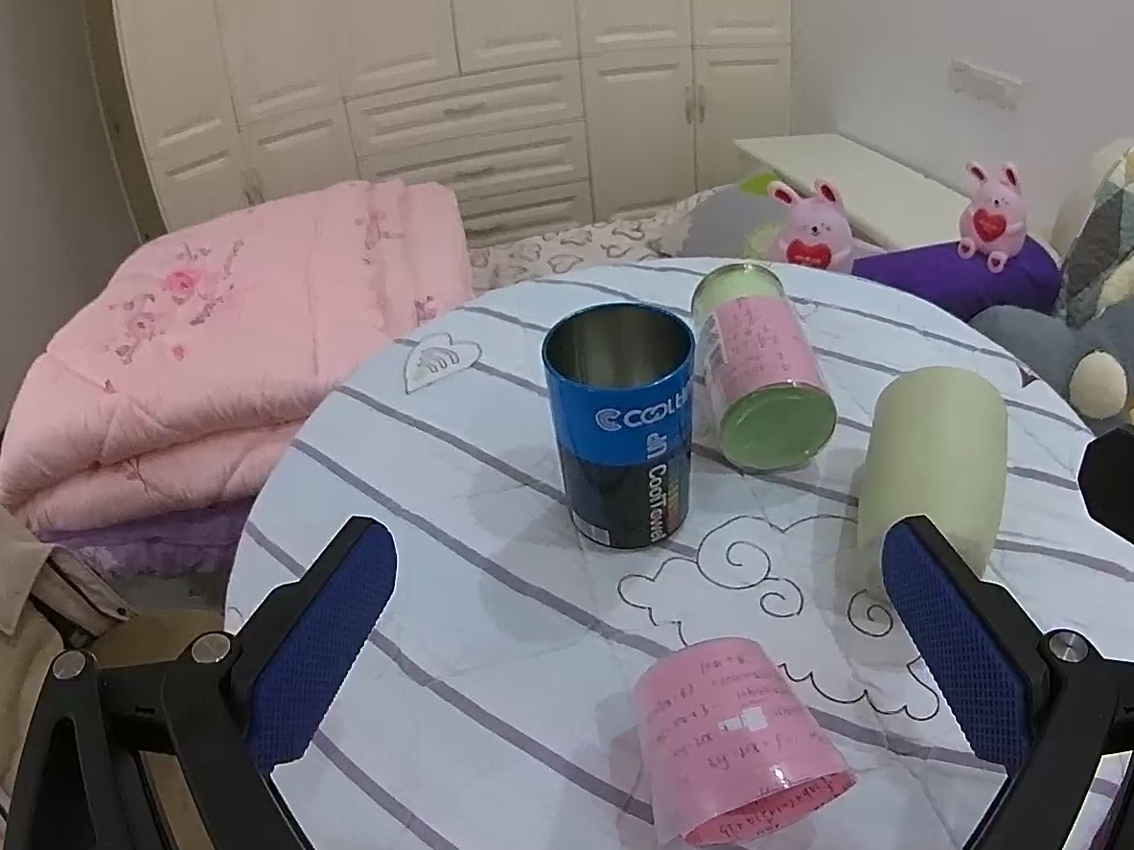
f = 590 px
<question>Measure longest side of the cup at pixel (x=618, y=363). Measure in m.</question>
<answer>0.118 m.</answer>
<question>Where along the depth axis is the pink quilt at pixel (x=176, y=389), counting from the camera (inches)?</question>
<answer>25.9 in.</answer>
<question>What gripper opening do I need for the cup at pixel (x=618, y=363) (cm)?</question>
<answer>5.9 cm.</answer>
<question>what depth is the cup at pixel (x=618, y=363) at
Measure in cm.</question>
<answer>28.2 cm.</answer>
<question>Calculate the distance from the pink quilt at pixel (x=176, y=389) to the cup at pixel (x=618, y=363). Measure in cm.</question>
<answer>74.9 cm.</answer>
